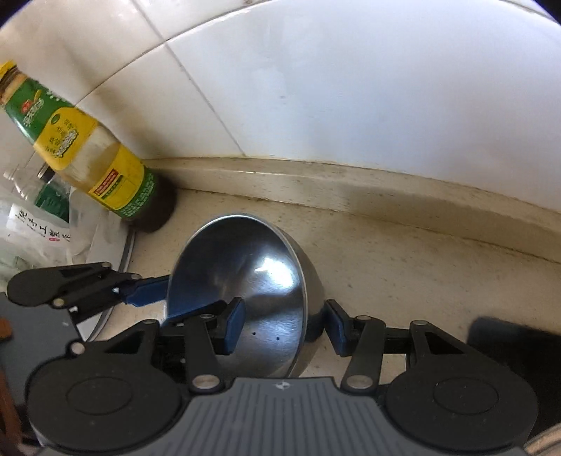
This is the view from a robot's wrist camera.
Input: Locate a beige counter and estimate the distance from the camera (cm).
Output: x=403, y=267, 17.9 cm
